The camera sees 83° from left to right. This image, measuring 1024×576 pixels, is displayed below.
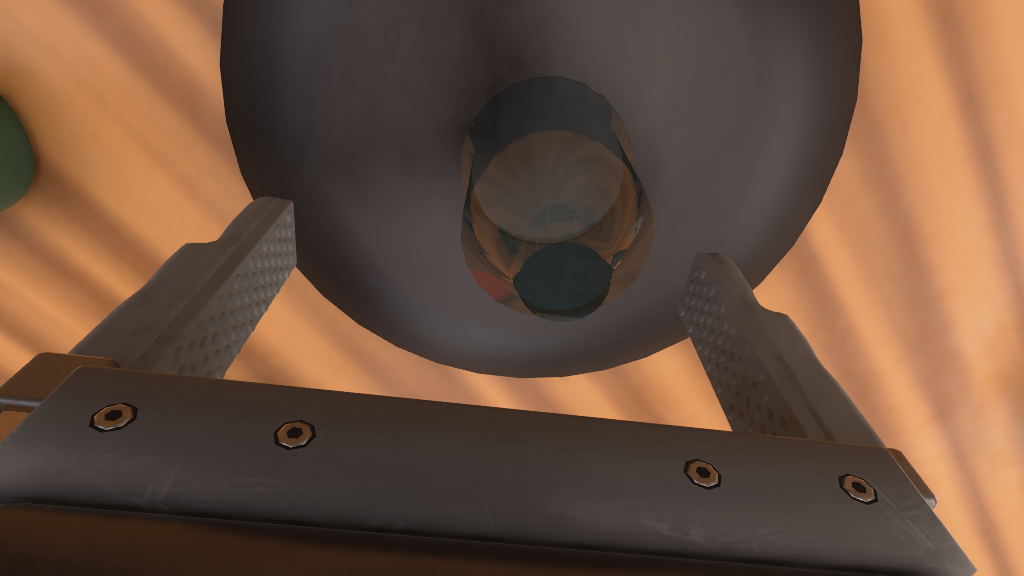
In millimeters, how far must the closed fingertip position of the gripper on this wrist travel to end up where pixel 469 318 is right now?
66

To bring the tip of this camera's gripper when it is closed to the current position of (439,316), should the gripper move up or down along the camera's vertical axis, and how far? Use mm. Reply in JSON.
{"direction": "down", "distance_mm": 20}

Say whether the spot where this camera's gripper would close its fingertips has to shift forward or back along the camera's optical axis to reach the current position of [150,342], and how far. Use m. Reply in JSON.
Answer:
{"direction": "back", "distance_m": 0.066}

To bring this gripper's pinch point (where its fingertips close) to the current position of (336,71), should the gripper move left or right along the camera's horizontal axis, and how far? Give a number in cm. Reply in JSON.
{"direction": "left", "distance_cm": 5.0}

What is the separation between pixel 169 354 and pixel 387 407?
1.90 inches

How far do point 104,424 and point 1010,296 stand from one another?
1.029 ft

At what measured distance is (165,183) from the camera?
0.219 metres

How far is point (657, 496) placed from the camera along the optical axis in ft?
0.225

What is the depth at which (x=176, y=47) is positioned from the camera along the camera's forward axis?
0.637ft

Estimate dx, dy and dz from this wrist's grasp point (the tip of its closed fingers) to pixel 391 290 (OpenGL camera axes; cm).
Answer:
(-4.1, -1.0, -5.7)

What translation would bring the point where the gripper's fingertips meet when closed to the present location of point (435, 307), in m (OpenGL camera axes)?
(-0.025, -0.016, -0.059)

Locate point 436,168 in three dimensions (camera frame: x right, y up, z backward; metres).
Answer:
(-0.025, 0.040, -0.194)

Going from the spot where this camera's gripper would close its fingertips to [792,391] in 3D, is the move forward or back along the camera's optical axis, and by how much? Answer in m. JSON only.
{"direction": "back", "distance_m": 0.051}

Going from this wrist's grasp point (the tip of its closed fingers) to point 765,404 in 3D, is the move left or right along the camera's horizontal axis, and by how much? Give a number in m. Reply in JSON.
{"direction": "right", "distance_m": 0.056}

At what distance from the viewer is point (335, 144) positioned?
0.190 metres

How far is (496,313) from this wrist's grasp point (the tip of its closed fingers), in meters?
0.063

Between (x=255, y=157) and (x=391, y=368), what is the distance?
0.355 feet

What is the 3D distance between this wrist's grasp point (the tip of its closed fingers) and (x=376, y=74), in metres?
0.070

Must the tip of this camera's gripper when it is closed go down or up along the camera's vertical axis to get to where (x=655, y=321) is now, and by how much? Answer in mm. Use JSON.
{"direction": "down", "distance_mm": 22}

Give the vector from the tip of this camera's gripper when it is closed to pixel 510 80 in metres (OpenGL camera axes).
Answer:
(0.004, 0.056, -0.016)
